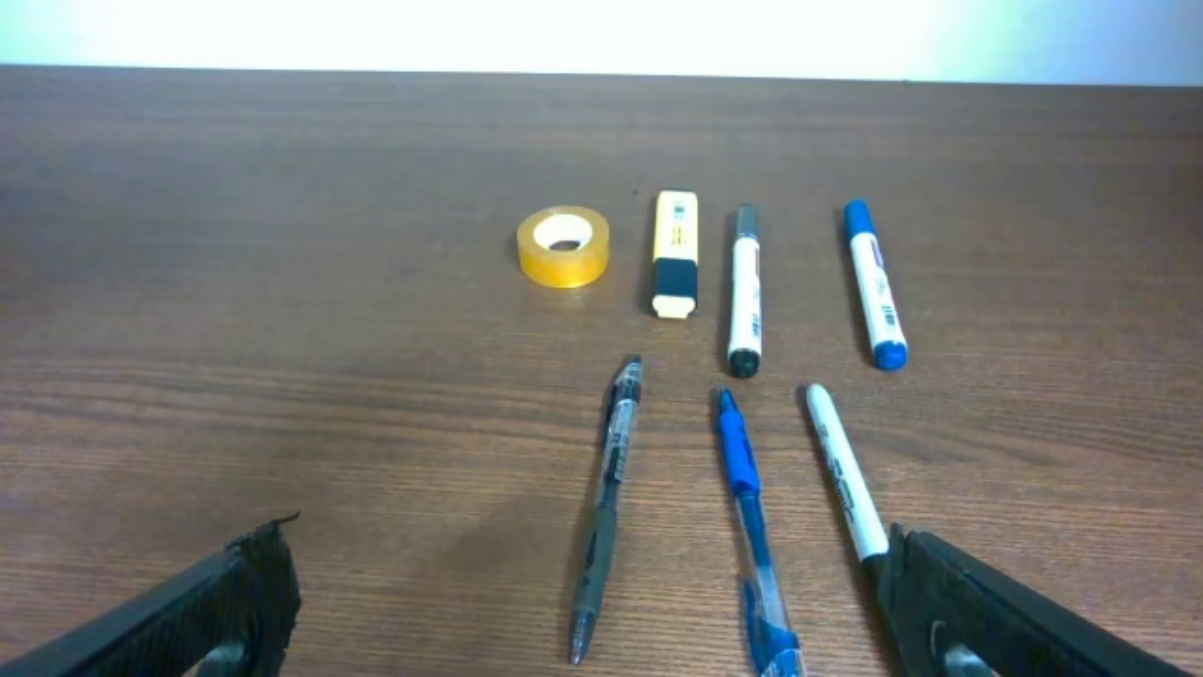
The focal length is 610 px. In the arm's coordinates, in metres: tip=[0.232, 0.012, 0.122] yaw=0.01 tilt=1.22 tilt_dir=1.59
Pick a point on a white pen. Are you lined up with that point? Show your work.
White pen: at (871, 542)
Going straight down, the gripper lands: below the picture
Gap right in the picture ≈ 0.103 m
Gap up in the picture ≈ 0.067 m
Picture right, in the arm's axes = (cos(yaw), sin(yaw)) = (cos(0.01), sin(0.01)) = (1.000, 0.010)
Picture up, in the arm's axes = (-sin(yaw), cos(yaw)) = (-0.010, 1.000)
Move = gap right * picture right + gap up * picture up = 0.103 * (1.000, 0.010) + 0.067 * (-0.010, 1.000) = (0.102, 0.068) m
New position = tip + move = (0.232, 0.012) + (0.102, 0.068) = (0.334, 0.080) m
Length of the move = sqrt(0.102^2 + 0.068^2) = 0.123 m
Lined up (within 0.02 m)? 0.123 >= 0.02, so no
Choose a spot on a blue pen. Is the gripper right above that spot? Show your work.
Blue pen: at (775, 642)
Going straight down, the gripper lands: below the picture
Gap right in the picture ≈ 0.059 m
Gap up in the picture ≈ 0.031 m
Picture right, in the arm's axes = (cos(yaw), sin(yaw)) = (cos(0.01), sin(0.01)) = (1.000, 0.010)
Picture up, in the arm's axes = (-sin(yaw), cos(yaw)) = (-0.010, 1.000)
Move = gap right * picture right + gap up * picture up = 0.059 * (1.000, 0.010) + 0.031 * (-0.010, 1.000) = (0.059, 0.032) m
New position = tip + move = (0.232, 0.012) + (0.059, 0.032) = (0.291, 0.044) m
Length of the move = sqrt(0.059^2 + 0.032^2) = 0.067 m
Lined up (within 0.02 m)? 0.067 >= 0.02, so no
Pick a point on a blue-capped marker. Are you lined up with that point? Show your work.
Blue-capped marker: at (888, 339)
Going straight down, the gripper lands: below the picture
Gap right in the picture ≈ 0.141 m
Gap up in the picture ≈ 0.171 m
Picture right, in the arm's axes = (cos(yaw), sin(yaw)) = (cos(0.01), sin(0.01)) = (1.000, 0.010)
Picture up, in the arm's axes = (-sin(yaw), cos(yaw)) = (-0.010, 1.000)
Move = gap right * picture right + gap up * picture up = 0.141 * (1.000, 0.010) + 0.171 * (-0.010, 1.000) = (0.139, 0.172) m
New position = tip + move = (0.232, 0.012) + (0.139, 0.172) = (0.371, 0.184) m
Length of the move = sqrt(0.139^2 + 0.172^2) = 0.221 m
Lined up (within 0.02 m)? 0.221 >= 0.02, so no
